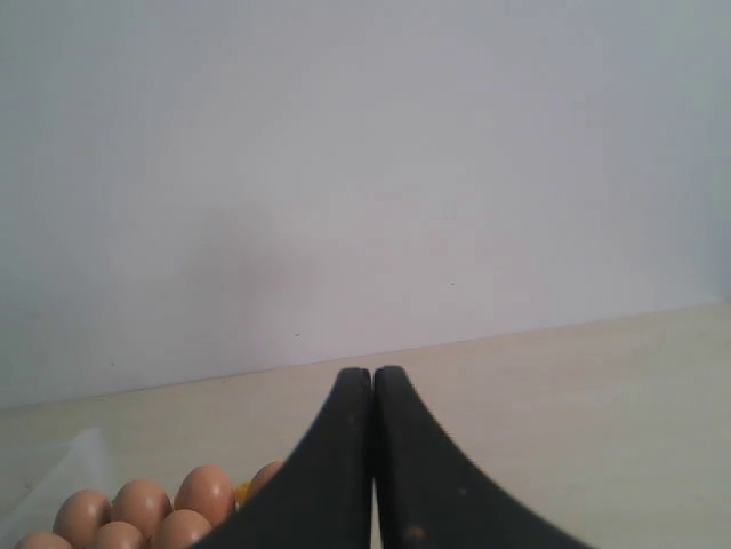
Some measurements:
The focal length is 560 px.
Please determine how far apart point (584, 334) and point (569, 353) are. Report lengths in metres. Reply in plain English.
The estimated distance from point (569, 353) to point (584, 334) is 0.055 m.
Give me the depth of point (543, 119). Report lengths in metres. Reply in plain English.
Measured from the camera, point (543, 119) is 0.640 m away.
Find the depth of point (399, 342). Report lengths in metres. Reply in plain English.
The range from the camera to point (399, 342) is 0.725 m.
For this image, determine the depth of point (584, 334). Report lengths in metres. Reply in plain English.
The scene depth at point (584, 334) is 0.694 m.
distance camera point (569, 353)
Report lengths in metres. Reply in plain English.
Looking through the camera, point (569, 353) is about 0.653 m away.
